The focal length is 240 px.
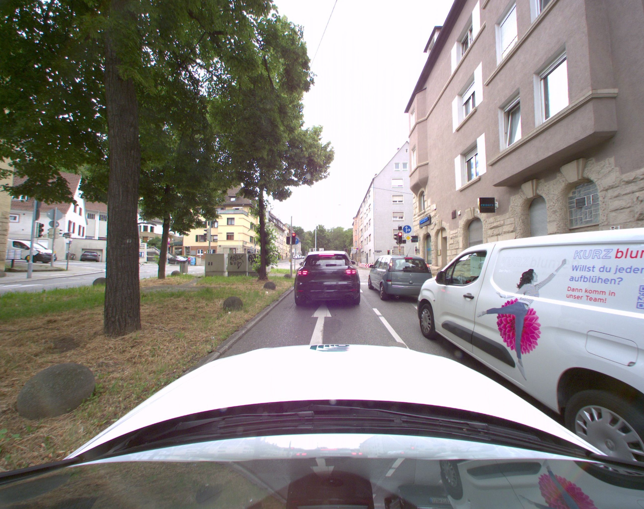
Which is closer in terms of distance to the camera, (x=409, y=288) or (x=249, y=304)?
(x=249, y=304)

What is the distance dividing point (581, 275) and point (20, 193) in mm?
7862

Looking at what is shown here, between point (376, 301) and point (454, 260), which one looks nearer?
point (454, 260)

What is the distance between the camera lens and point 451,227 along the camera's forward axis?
13.6m

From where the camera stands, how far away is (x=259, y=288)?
31.1 ft

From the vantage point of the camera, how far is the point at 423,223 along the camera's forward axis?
17.1 m

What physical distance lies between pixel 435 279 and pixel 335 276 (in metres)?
2.99

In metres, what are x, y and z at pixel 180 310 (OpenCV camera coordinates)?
(-3.31, 1.29, 5.47)

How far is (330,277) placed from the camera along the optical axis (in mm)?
6755

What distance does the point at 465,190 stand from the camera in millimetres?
12102

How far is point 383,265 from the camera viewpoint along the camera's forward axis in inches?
342

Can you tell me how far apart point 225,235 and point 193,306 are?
4651 centimetres

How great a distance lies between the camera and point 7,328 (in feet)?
11.9

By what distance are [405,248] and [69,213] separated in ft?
161

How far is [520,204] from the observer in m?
8.60

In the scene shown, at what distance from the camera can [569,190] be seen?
23.0 feet

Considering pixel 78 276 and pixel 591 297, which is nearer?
pixel 591 297

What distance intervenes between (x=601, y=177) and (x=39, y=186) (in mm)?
12096

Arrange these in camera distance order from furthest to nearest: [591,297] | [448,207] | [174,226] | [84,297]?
[448,207] → [174,226] → [84,297] → [591,297]

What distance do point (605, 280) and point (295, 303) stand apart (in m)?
6.47

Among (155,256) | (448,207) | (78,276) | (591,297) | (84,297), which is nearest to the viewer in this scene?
(591,297)

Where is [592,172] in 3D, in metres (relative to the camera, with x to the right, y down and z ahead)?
(6.82, -2.04, 6.18)

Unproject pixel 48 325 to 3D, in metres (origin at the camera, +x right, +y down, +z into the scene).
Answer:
(-4.41, 1.13, 3.82)
